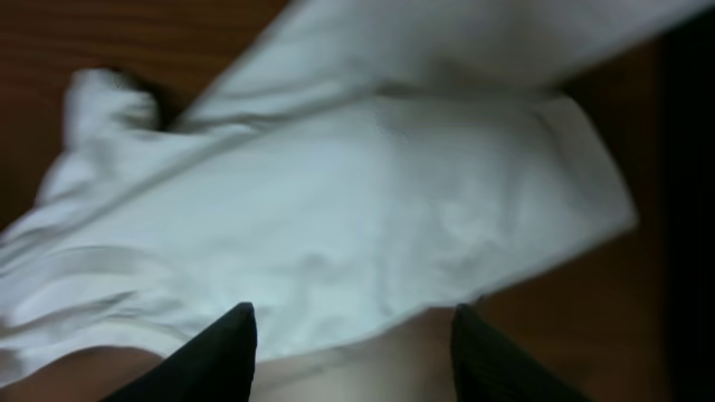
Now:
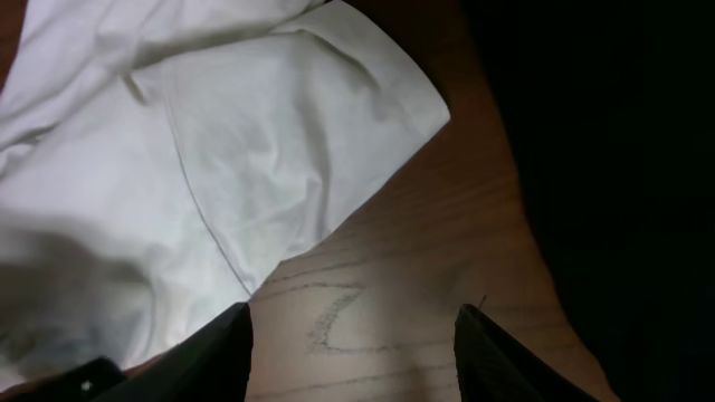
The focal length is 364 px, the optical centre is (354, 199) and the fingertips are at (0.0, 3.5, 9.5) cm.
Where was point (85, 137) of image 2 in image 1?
[314, 139]
